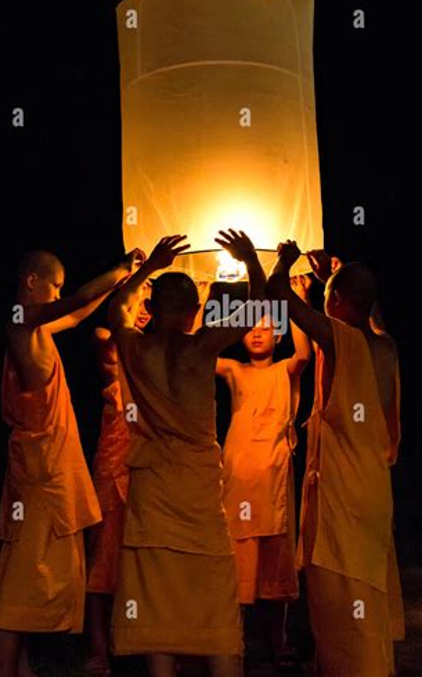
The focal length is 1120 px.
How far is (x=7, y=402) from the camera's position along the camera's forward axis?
5.34m

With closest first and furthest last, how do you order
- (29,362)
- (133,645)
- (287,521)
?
(133,645)
(29,362)
(287,521)

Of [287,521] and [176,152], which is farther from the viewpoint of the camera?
[287,521]

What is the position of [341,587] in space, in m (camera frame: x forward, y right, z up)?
(4.36, 0.51, -0.97)

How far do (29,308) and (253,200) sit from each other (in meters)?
1.18

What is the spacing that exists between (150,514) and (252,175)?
4.88 feet

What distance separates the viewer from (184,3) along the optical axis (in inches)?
193

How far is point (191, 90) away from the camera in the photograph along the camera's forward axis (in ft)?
15.8

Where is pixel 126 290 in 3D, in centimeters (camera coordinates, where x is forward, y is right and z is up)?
(475, -36, 20)

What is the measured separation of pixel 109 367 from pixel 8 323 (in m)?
1.30

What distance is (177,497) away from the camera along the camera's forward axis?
4.39 meters

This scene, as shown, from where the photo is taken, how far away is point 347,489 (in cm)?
448

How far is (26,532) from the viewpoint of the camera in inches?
201

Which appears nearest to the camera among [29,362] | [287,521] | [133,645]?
[133,645]

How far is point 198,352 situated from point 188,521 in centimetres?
66

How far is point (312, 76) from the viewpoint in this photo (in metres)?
5.17

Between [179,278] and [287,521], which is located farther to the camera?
[287,521]

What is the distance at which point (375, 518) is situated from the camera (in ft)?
14.8

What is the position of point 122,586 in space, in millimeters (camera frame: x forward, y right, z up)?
(4409, -348, -974)

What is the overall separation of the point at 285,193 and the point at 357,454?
1.17 m

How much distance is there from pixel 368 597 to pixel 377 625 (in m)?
0.11

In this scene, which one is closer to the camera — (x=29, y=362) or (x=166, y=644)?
(x=166, y=644)

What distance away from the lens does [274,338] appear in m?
6.56
